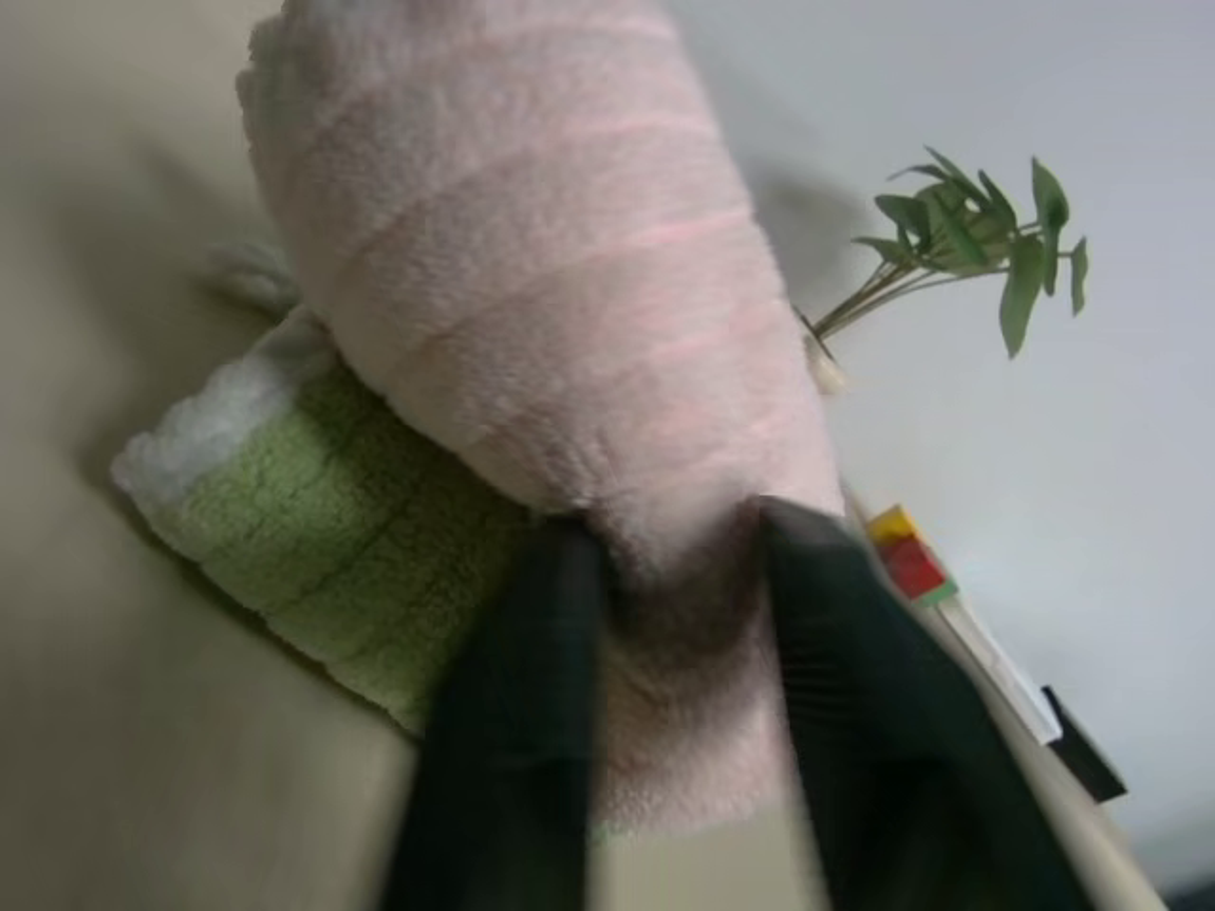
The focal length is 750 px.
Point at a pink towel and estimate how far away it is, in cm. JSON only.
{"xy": [507, 200], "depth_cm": 8.0}
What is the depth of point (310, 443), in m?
0.109
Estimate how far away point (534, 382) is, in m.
0.083
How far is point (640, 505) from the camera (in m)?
0.086
